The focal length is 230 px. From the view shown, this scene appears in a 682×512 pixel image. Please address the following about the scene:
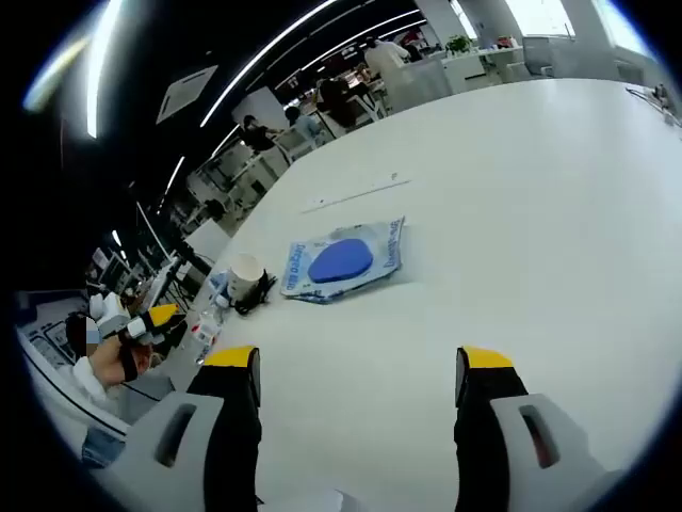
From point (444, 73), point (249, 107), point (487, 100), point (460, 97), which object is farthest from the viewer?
point (249, 107)

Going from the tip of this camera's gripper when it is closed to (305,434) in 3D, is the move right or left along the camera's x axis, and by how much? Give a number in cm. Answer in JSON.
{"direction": "left", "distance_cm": 6.5}

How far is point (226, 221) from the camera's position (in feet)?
14.18

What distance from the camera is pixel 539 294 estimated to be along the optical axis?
159 millimetres

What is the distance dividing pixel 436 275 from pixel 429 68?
1.50 m

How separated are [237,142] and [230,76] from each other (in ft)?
5.69

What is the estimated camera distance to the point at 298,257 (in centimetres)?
39.0

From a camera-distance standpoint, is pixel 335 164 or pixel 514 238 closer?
pixel 514 238

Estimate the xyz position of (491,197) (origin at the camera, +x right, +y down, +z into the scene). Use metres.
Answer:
(0.196, -0.072, 0.272)

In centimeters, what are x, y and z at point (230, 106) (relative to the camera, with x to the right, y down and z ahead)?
(-302.3, -348.5, 409.1)

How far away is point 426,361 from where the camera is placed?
0.19m

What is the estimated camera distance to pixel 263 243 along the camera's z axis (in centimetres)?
58.8

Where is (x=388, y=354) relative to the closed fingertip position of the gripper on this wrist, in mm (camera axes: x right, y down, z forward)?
(24, 54, 83)

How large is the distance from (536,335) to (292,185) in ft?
2.84

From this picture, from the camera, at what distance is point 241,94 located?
13.044ft

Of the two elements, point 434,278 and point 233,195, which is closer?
point 434,278

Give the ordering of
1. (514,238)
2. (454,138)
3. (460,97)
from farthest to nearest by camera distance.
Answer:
(460,97) > (454,138) > (514,238)

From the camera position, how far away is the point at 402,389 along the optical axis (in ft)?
0.58

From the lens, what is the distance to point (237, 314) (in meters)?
0.42

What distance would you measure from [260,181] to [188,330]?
4.32 metres

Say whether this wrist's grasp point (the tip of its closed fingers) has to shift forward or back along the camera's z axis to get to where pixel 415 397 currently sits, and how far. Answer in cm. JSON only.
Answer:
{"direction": "forward", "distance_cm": 3.8}

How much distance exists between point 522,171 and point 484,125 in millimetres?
234

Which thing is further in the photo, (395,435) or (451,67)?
(451,67)

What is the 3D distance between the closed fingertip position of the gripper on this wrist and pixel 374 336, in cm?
11.6

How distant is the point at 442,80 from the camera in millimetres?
1064

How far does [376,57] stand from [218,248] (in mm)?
2718

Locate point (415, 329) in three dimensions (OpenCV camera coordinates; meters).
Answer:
(0.063, 0.083, 0.216)
